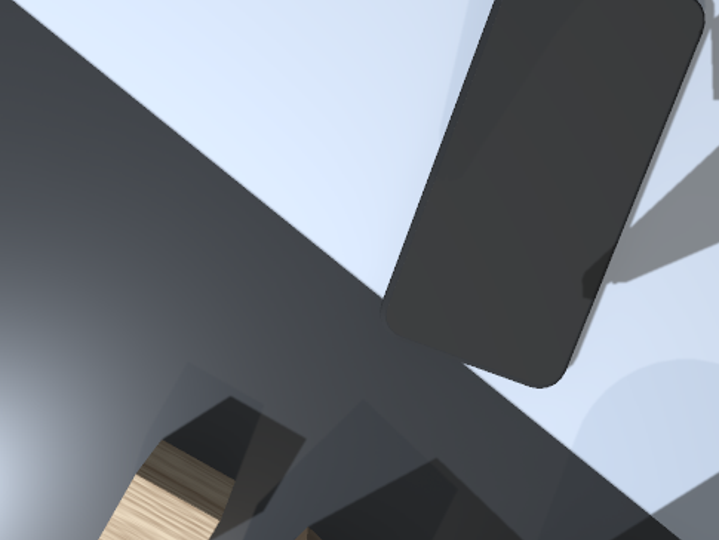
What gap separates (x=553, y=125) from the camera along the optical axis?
0.238 m

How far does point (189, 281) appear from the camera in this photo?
24.8 cm

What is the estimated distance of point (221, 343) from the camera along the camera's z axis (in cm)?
25.1

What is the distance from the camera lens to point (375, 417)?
0.838 ft

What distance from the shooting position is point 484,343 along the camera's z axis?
24.5 cm

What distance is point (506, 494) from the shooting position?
26.0 centimetres

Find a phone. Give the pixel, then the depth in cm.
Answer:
(540, 163), 23.9 cm

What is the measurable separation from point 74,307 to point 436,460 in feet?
0.492

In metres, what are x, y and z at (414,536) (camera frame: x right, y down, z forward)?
(0.021, 0.104, 0.261)

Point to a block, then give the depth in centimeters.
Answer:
[165, 518], 22.3 centimeters

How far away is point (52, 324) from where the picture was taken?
9.77 inches

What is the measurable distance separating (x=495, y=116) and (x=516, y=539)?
0.162 m

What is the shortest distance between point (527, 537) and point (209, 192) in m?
0.181

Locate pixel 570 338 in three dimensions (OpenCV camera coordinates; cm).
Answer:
(7.7, 2.5, 24.6)

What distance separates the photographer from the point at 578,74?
237 millimetres
